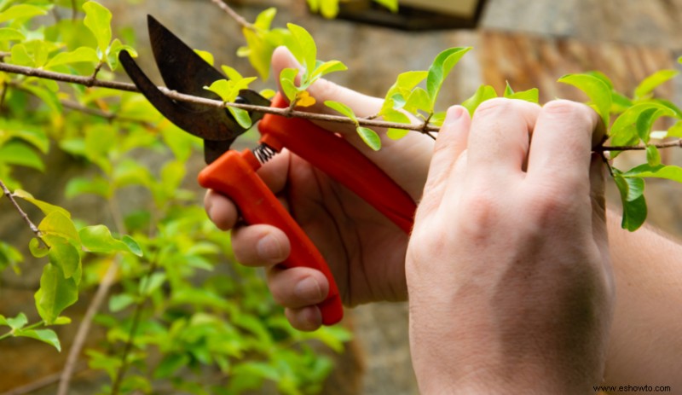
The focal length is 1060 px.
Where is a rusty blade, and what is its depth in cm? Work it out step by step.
Position in the image: (192, 72)
Edge pixels: (147, 23), (255, 121)
Size in the image = √((255 − 147)² + (121 − 23)²) = 146 px
Real size ≈ 8.0 cm
Depth = focal length × real size ÷ size in the image = 1060 × 8.0 ÷ 146 = 58.1 cm
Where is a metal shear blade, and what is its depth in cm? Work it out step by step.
Position in the image: (191, 84)
Edge pixels: (148, 15), (234, 140)
Size in the image = √((234 − 148)² + (140 − 15)²) = 152 px
Real size ≈ 8.2 cm
Depth = focal length × real size ÷ size in the image = 1060 × 8.2 ÷ 152 = 57.2 cm
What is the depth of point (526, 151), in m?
0.490
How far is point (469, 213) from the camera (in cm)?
47.0
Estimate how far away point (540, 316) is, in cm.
46.6
